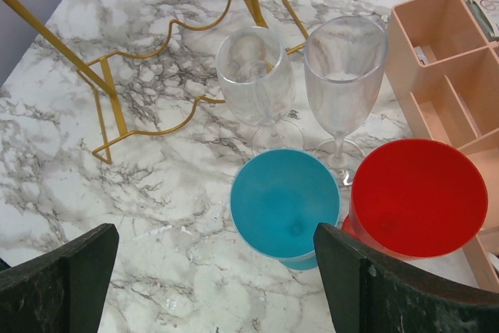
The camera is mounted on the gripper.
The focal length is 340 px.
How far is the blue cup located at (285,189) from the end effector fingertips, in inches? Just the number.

6.8

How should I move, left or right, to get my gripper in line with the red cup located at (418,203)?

right

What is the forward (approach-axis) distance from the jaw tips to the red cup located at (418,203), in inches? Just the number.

2.5

